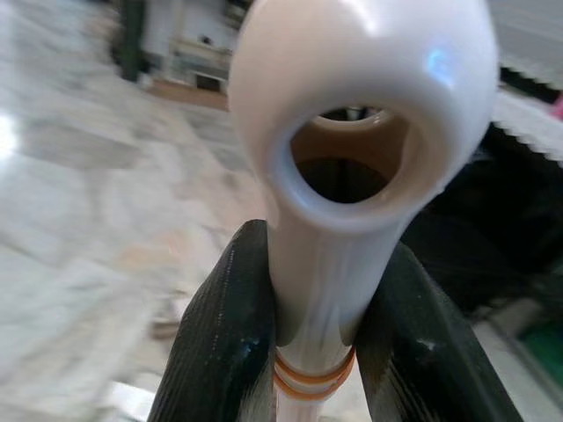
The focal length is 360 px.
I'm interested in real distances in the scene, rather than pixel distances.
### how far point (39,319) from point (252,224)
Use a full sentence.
Measured in 3D, the distance from point (39,319) to point (252,224) is 987 mm.

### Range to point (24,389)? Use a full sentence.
Point (24,389) is at a depth of 765 mm.

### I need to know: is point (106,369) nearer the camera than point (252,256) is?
No

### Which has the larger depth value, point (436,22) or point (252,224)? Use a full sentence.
Of the pair point (436,22) and point (252,224), the one farther out is point (252,224).

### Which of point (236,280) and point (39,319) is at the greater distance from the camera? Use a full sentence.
Depth comparison of point (236,280) and point (39,319): the farther is point (39,319).

